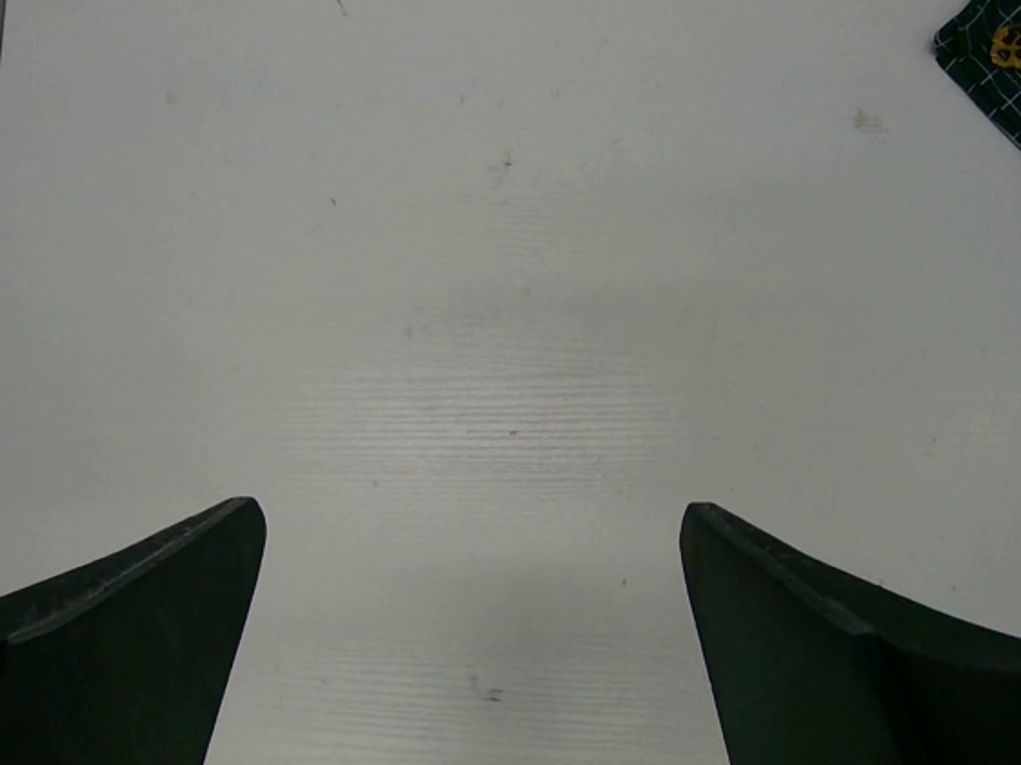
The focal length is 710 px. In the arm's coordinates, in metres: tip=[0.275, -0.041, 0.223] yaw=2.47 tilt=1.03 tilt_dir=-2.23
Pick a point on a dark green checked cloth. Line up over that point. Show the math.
Dark green checked cloth: pixel (1011, 48)
Going straight down, the gripper lands at: (492, 529)
Error right in the image ≈ 0.272 m
Error up in the image ≈ 0.254 m
Image right, in the arm's axes = (cos(yaw), sin(yaw)) = (cos(2.47), sin(2.47)) = (-0.783, 0.622)
Image up, in the arm's axes = (-sin(yaw), cos(yaw)) = (-0.622, -0.783)
Move = error right * image right + error up * image up = 0.272 * (-0.783, 0.622) + 0.254 * (-0.622, -0.783) = (-0.371, -0.030) m
Target = tip + move = (0.275, -0.041) + (-0.371, -0.030) = (-0.096, -0.071) m
Length of the move = sqrt((-0.371)^2 + (-0.030)^2) = 0.372 m
Lined up to begin with (within 0.02 m)? 0.372 >= 0.02, so no
